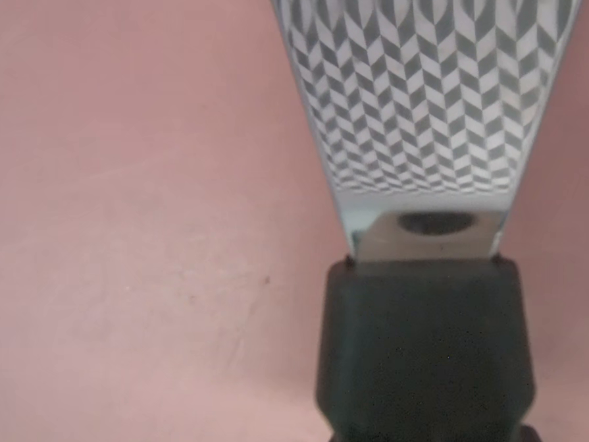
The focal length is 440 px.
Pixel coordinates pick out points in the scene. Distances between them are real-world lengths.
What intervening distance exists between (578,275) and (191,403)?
0.099m

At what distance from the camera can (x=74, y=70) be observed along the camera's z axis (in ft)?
0.315

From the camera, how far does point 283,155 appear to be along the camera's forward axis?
0.097m

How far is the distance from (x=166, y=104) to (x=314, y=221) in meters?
0.038

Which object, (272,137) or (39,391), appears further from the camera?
(39,391)

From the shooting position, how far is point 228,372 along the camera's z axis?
113 mm

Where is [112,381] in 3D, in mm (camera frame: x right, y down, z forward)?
(-40, 34, 116)

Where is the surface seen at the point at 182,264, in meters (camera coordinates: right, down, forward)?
(-0.023, 0.009, 0.107)

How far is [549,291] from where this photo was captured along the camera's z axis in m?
0.101

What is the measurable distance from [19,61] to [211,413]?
0.081 metres

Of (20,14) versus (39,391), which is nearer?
(20,14)

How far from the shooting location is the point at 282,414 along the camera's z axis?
11.5cm

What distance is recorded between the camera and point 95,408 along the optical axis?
11.9 cm

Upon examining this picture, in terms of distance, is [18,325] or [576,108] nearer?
[576,108]

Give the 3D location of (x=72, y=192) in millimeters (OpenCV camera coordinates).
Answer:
(-44, -6, 104)

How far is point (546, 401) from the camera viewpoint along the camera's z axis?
0.110m

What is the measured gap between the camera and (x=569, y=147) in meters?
0.089

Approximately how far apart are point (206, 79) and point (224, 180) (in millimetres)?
20

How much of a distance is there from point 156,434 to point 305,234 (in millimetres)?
59

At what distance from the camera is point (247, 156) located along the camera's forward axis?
0.321 feet

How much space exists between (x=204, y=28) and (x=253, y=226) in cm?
3.9
